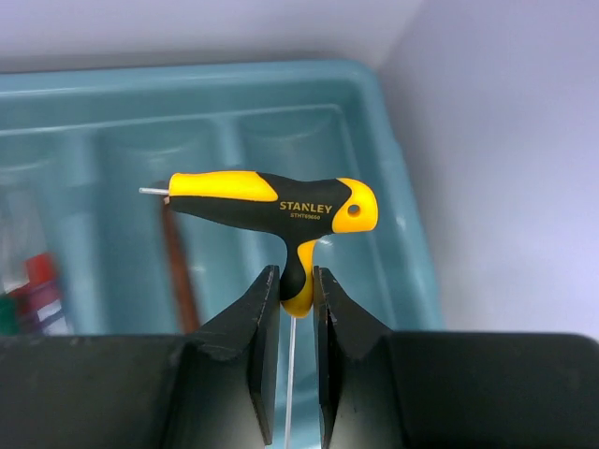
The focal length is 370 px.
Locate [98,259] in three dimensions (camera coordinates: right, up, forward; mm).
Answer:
(-153, -28, 284)

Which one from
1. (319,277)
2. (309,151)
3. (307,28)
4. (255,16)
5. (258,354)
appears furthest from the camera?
(309,151)

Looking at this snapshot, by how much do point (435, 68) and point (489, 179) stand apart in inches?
4.00

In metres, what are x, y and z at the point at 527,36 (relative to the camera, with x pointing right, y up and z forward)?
(0.138, 0.112, 0.218)

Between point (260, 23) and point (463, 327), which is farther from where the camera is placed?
point (463, 327)

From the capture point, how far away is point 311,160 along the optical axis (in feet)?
1.18

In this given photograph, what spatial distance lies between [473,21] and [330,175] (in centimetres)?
16.4

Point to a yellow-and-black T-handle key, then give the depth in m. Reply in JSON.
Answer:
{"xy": [271, 201], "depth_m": 0.131}

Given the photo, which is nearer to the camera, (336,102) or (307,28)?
(307,28)

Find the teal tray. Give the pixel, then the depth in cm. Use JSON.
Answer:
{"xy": [234, 75], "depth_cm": 29.1}

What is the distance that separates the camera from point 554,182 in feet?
0.72

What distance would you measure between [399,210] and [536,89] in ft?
0.40

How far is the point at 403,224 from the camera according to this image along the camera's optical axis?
0.959 ft

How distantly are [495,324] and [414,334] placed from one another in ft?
0.96

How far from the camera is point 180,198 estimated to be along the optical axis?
0.13m

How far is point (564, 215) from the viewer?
21.5 cm

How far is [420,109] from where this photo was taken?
1.048 feet

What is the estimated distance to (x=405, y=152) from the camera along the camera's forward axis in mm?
348

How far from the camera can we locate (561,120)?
0.682 feet
